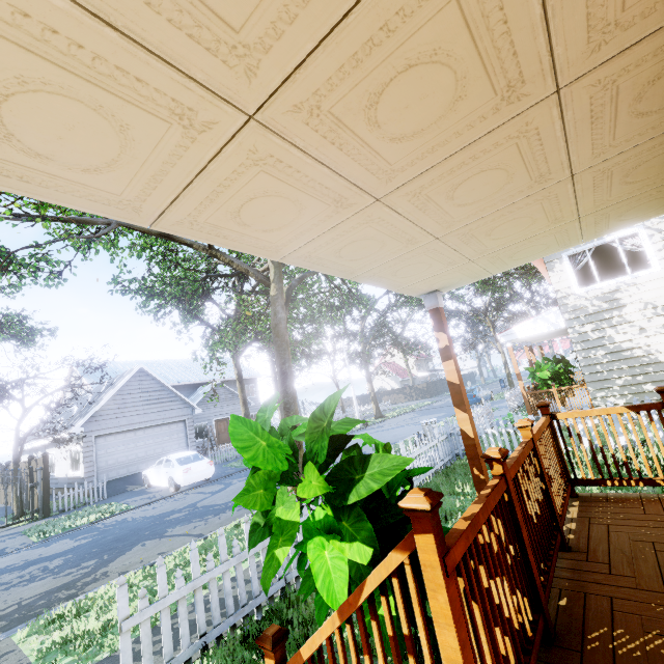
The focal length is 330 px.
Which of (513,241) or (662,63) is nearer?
(662,63)

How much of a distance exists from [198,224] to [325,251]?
1040 mm

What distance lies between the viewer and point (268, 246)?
2457mm

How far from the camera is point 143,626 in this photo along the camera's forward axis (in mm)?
3307

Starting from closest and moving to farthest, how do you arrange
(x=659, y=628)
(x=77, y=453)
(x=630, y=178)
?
(x=659, y=628)
(x=630, y=178)
(x=77, y=453)

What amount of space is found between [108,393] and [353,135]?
21.8 m

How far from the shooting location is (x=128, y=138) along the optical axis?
53.0 inches

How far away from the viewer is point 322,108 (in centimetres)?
139

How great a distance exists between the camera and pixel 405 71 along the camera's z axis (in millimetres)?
1296

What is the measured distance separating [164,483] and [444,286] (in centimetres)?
1592

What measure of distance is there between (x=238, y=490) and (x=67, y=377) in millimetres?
25749

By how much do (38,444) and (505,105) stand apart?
28755 millimetres

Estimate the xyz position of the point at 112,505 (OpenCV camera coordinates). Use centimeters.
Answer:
(-908, 719, 1373)

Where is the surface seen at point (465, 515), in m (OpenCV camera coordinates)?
(0.67, 0.92, 1.67)

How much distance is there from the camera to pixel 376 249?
289cm

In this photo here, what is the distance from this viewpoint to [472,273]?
4.19 meters

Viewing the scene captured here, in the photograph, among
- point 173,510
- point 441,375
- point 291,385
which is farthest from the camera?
point 441,375

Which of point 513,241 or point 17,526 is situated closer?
point 513,241

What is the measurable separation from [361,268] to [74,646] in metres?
6.16

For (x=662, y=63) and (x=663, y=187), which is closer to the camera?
(x=662, y=63)

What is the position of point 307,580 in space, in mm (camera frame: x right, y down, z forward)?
(-189, 1922, 2568)

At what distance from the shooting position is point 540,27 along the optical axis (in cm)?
123

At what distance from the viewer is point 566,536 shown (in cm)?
303
